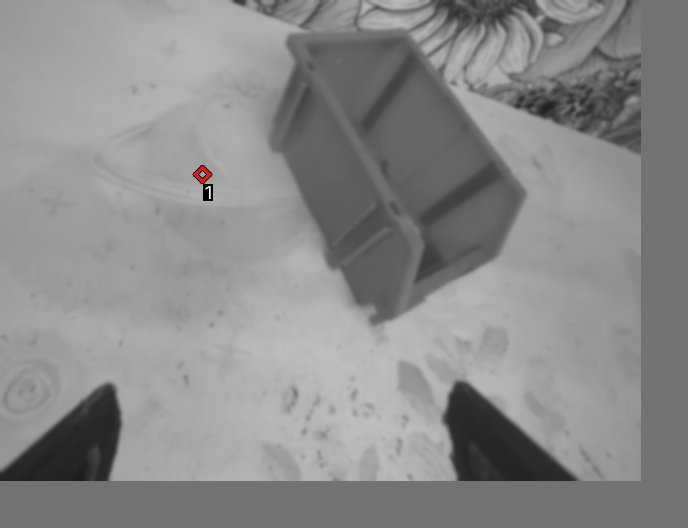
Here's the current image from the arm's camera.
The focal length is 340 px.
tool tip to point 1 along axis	256 mm
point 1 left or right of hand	Left
